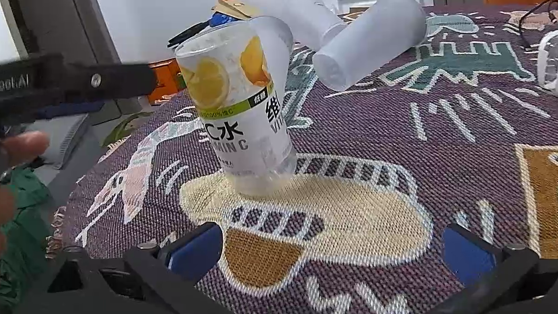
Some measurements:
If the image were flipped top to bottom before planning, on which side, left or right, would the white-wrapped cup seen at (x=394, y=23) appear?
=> right
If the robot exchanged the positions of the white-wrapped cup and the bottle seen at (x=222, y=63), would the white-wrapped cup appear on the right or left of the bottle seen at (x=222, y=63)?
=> left
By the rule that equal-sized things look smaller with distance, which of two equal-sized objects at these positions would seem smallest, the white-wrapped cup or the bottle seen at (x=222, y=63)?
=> the white-wrapped cup
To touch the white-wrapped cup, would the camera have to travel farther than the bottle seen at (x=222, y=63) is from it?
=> yes
